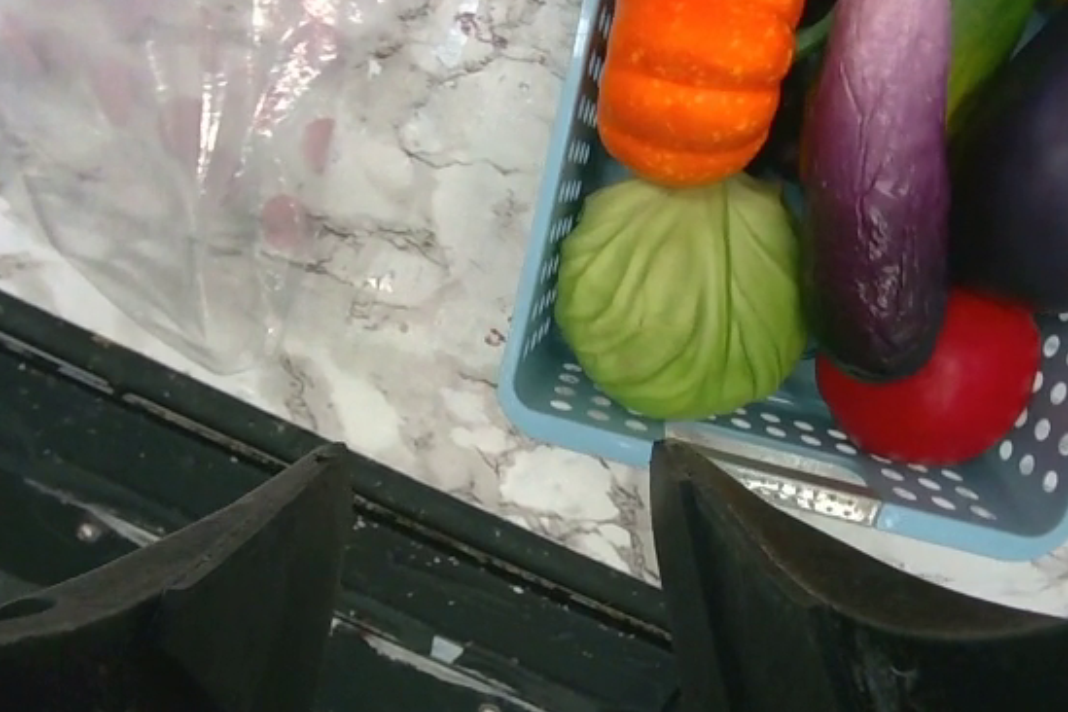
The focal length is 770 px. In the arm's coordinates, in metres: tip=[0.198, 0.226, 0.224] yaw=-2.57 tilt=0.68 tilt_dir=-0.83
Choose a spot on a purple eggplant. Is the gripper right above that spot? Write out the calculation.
Purple eggplant: at (874, 125)
Where the gripper would land: (568, 345)
Gap right in the image ≈ 0.092 m
Gap up in the image ≈ 0.071 m
Image right, in the arm's axes = (cos(yaw), sin(yaw)) = (cos(-2.57), sin(-2.57)) = (-0.841, -0.541)
Image up, in the arm's axes = (-sin(yaw), cos(yaw)) = (0.541, -0.841)
Move = gap right × image right + gap up × image up = 0.092 × (-0.841, -0.541) + 0.071 × (0.541, -0.841) = (-0.039, -0.109) m
Goal = tip + move = (0.198, 0.226) + (-0.039, -0.109) = (0.159, 0.117) m
Distance to move = √((-0.039)² + (-0.109)²) = 0.116 m
Lined up (within 0.02 m)? 0.116 ≥ 0.02, so no
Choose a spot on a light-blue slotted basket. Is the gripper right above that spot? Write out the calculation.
Light-blue slotted basket: at (1014, 504)
Where the gripper would land: (568, 345)
Gap right in the image ≈ 0.168 m
Gap up in the image ≈ -0.063 m
Image right, in the arm's axes = (cos(yaw), sin(yaw)) = (cos(-2.57), sin(-2.57)) = (-0.841, -0.541)
Image up, in the arm's axes = (-sin(yaw), cos(yaw)) = (0.541, -0.841)
Move = gap right × image right + gap up × image up = 0.168 × (-0.841, -0.541) + (-0.063) × (0.541, -0.841) = (-0.175, -0.038) m
Goal = tip + move = (0.198, 0.226) + (-0.175, -0.038) = (0.023, 0.188) m
Distance to move = √((-0.175)² + (-0.038)²) = 0.179 m
Lined up (within 0.02 m)? 0.179 ≥ 0.02, so no
